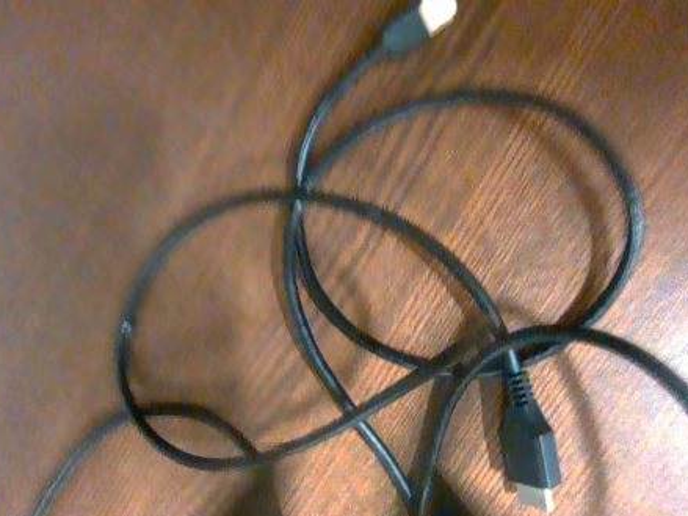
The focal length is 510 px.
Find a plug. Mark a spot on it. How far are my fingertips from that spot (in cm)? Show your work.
Where the fingertips would meet: pixel (351, 467), depth ≈ 9.5 cm
Plug: pixel (533, 472), depth ≈ 19.6 cm
Ahead = object depth - fingertip depth = 19.6 - 9.5 = 10.1 cm
Right of the fingertips ≈ 7.0 cm
Down from the fingertips ≈ 3.9 cm
Straight-line distance = sqrt(ahead^2 + right^2 + down^2) = sqrt(10.1^2 + 7.0^2 + 3.9^2) = 12.9 cm
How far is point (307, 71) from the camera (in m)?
0.235
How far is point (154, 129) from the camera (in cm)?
25.3
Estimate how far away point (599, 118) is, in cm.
20.3
